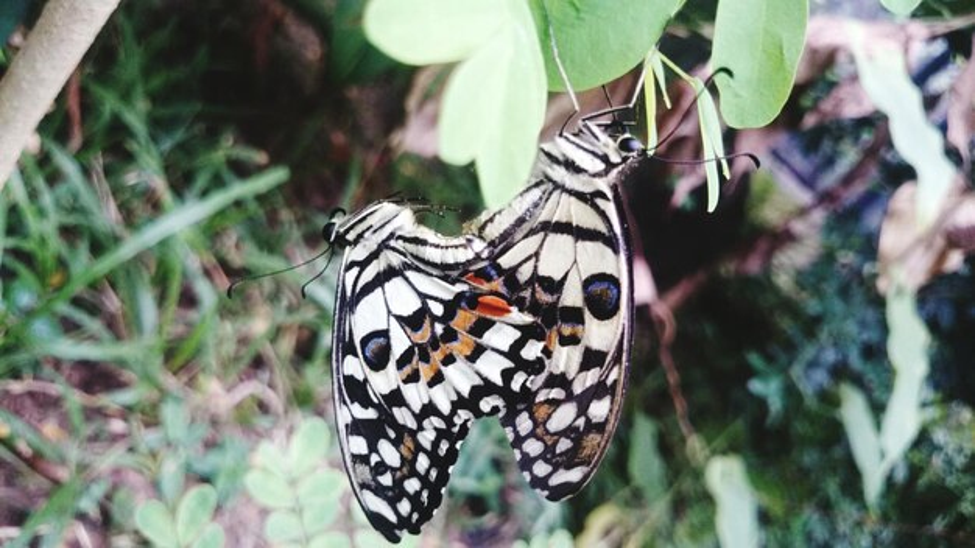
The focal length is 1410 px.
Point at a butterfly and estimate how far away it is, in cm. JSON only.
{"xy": [567, 301], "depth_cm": 18.1}
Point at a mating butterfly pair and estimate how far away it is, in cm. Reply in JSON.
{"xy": [486, 333], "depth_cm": 17.7}
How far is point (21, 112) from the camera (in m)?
0.184
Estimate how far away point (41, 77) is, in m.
0.180
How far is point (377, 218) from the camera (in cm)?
17.2
